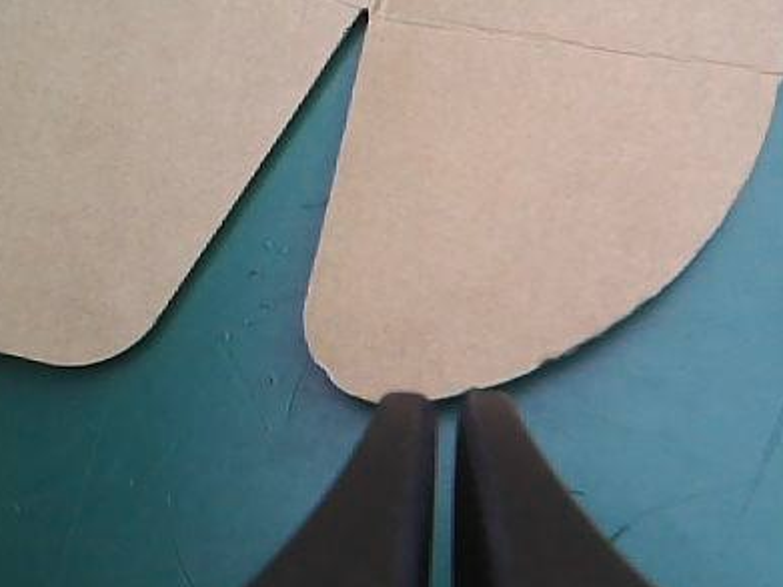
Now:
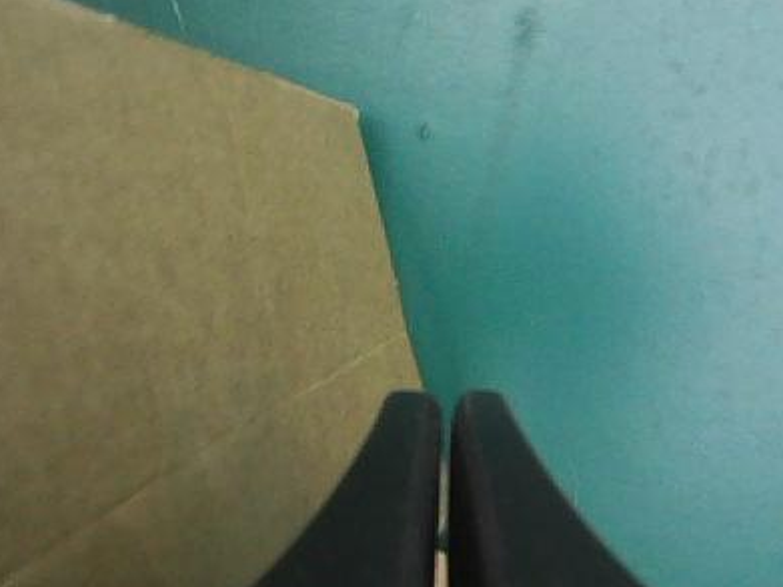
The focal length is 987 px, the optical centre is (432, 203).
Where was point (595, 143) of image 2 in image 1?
out of view
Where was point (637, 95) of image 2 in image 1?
out of view
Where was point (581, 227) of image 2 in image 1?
out of view
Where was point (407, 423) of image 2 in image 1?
on the gripper
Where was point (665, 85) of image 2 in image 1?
out of view
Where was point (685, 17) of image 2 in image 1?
out of view
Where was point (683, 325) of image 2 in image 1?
out of view
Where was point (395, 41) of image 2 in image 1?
out of view
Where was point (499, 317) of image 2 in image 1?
out of view
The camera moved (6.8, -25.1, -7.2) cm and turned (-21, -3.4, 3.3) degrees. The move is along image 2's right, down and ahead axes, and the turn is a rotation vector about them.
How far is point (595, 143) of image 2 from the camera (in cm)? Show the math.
In image 1: out of view, so can't triangulate
Estimated depth ≈ 25.8 cm
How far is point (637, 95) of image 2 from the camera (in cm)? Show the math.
In image 1: out of view, so can't triangulate
Estimated depth ≈ 25.6 cm
